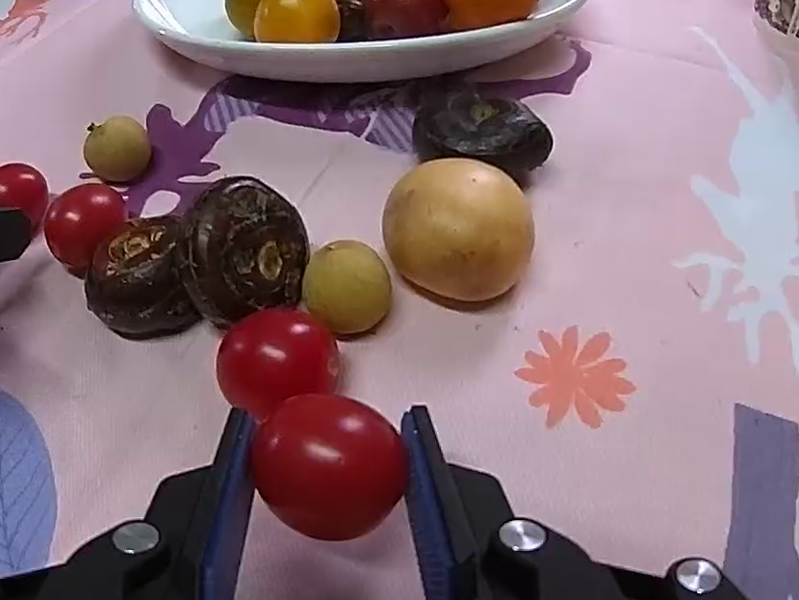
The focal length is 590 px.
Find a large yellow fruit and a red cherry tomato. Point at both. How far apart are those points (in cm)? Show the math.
Large yellow fruit: at (457, 230), depth ≈ 15.9 cm
Red cherry tomato: at (330, 466), depth ≈ 10.2 cm
Offset in the image plane ≈ 5.8 cm
Depth offset = 15.9 - 10.2 = 5.7 cm
Straight-line distance = √(offset in the image plane² + depth offset²) = √(5.8² + 5.7²) = 8.1 cm
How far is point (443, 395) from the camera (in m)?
0.154
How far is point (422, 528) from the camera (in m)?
0.090
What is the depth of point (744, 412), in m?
0.135
